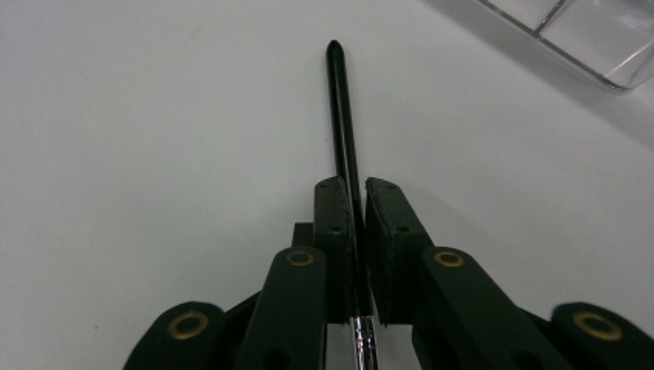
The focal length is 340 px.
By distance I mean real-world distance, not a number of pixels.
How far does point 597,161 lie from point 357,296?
10.5 centimetres

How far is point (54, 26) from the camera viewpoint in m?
0.138

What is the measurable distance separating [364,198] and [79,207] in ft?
0.316

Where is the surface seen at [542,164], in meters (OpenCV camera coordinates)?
(0.079, -0.007, 0.122)

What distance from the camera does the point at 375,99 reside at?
0.424 feet

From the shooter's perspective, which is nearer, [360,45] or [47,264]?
[47,264]

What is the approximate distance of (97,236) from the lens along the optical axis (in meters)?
0.110

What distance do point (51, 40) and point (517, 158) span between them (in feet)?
0.619

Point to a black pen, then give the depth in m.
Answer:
(344,116), 0.123 m

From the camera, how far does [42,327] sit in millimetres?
100

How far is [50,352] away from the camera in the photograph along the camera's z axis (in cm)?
9.8

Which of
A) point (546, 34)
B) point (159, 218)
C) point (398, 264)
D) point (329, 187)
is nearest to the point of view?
point (398, 264)

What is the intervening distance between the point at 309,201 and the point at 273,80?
5.1cm

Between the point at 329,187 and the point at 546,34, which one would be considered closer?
the point at 329,187

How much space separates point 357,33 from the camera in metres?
0.140

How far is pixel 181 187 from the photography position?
0.116 meters

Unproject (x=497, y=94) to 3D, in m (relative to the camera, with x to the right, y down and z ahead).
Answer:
(0.067, -0.035, 0.131)

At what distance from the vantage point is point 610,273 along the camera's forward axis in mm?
109
